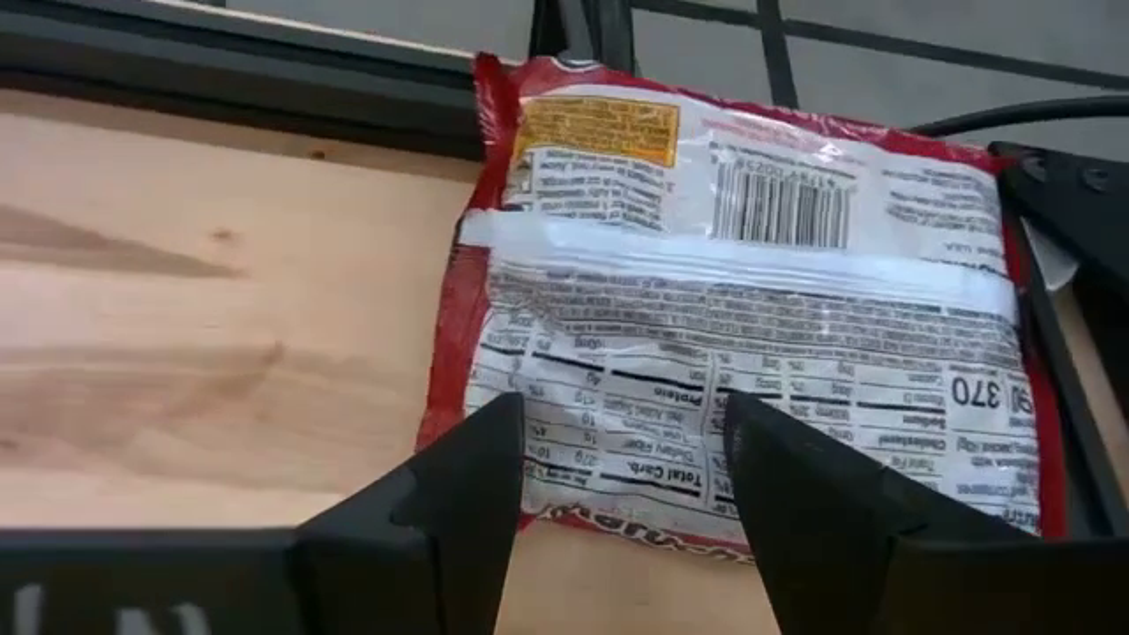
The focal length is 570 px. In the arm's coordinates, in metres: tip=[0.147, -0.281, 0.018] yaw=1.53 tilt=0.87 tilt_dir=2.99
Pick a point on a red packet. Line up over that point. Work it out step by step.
Red packet: at (750, 302)
Spot straight below the gripper: (630, 417)
Gap right in the picture ≈ 0.021 m
Gap up in the picture ≈ 0.020 m
Picture right, in the arm's axes = (cos(yaw), sin(yaw)) = (cos(1.53), sin(1.53)) = (0.041, 0.999)
Picture up, in the arm's axes = (-sin(yaw), cos(yaw)) = (-0.999, 0.041)
Move = gap right × picture right + gap up × picture up = 0.021 × (0.041, 0.999) + 0.020 × (-0.999, 0.041) = (-0.019, 0.022) m
New position = tip + move = (0.147, -0.281) + (-0.019, 0.022) = (0.128, -0.259) m
Length of the move = √((-0.019)² + 0.022²) = 0.029 m
Lined up to begin with (within 0.02 m)? 0.029 ≥ 0.02, so no
